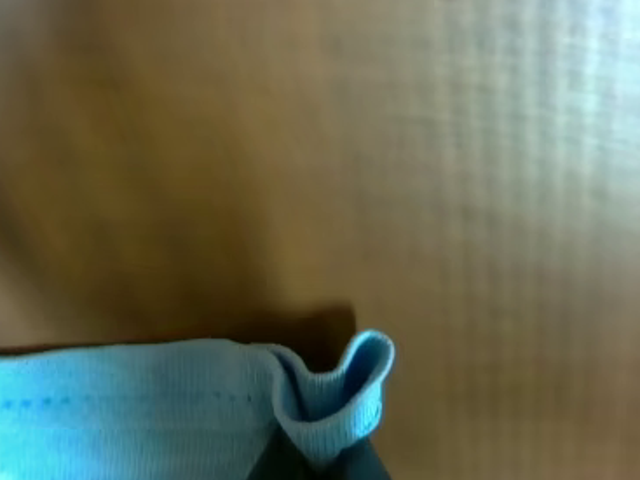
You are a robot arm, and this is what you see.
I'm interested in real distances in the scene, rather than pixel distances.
distance the point at 272,154 to the point at 546,194:
0.039 m.
camera-to-point at 163,400 distance:
0.088 m.
the point at 342,53 camera distance:
0.069 m.
the point at 183,367 z distance from camera:
0.086 m.
the point at 183,367 / the point at 342,53 distance:
0.051 m.
